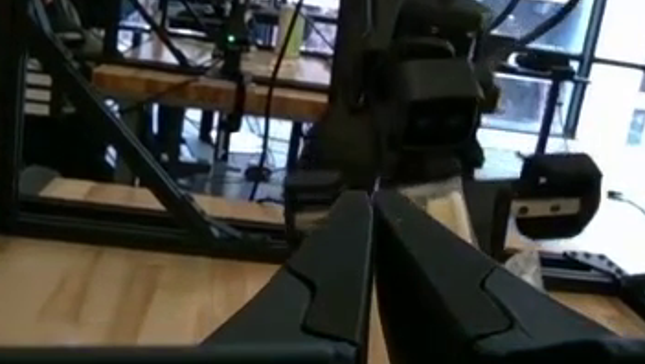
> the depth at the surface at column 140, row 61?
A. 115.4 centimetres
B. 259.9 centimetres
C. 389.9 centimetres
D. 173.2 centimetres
D. 173.2 centimetres
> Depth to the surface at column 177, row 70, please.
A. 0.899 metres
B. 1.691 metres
B. 1.691 metres
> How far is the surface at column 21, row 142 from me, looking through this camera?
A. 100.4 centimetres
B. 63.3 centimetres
B. 63.3 centimetres
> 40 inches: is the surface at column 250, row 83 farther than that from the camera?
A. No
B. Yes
B. Yes
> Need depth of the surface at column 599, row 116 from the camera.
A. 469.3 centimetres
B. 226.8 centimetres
A. 469.3 centimetres
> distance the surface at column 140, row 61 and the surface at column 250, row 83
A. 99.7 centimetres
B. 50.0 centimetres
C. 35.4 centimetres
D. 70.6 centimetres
C. 35.4 centimetres
